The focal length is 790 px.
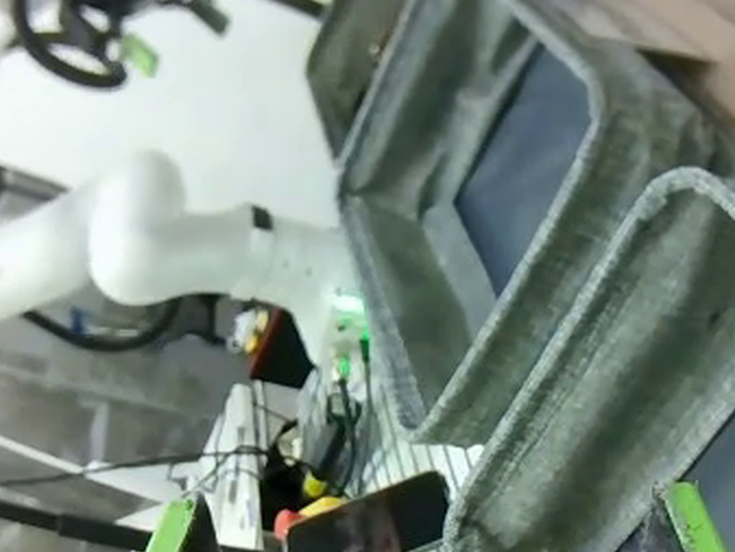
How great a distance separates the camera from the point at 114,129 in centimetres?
165.4

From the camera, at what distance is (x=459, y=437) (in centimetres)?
40.9

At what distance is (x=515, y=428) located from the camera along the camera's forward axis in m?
0.340

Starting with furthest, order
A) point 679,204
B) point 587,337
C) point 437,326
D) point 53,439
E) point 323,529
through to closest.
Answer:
point 53,439
point 323,529
point 437,326
point 587,337
point 679,204

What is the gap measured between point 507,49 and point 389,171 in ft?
0.450

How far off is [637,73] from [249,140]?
139.3 cm

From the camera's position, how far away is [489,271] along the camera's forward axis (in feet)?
1.808

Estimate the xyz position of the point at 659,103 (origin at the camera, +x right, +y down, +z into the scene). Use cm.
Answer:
(13.0, -7.8, 33.3)

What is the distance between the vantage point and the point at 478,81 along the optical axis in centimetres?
59.5

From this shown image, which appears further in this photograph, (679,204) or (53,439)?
(53,439)

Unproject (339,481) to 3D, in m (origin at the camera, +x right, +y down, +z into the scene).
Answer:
(-0.040, 0.279, 1.055)

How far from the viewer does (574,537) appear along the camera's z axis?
37.3cm

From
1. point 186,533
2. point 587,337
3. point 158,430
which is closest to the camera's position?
point 186,533

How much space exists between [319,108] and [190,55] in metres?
0.806

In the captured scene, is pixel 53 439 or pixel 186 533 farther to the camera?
pixel 53 439

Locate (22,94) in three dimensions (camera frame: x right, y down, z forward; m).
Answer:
(-0.746, -0.389, 1.571)

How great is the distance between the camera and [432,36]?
56.9 cm

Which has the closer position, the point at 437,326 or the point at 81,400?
the point at 437,326

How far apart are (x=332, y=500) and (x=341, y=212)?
542mm

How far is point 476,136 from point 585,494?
327mm

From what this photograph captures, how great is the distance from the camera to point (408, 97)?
23.58 inches

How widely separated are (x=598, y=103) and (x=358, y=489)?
30.37 inches

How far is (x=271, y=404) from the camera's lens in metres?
1.601
